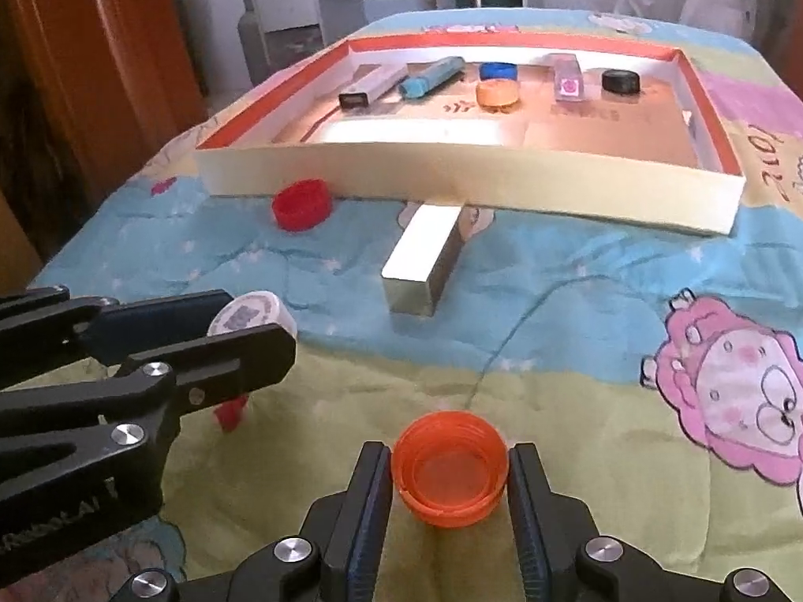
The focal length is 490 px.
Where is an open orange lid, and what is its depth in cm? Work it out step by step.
Pixel: (450, 478)
Opposite edges: (450, 411), (450, 529)
Apparent size = 529 - 411 = 118 px
Actual size ≈ 3.0 cm
Depth = focal length · actual size / apparent size = 490 · 3.0 / 118 = 12.5 cm
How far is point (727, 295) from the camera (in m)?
0.177
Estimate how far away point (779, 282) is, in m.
0.180
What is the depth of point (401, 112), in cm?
31.2
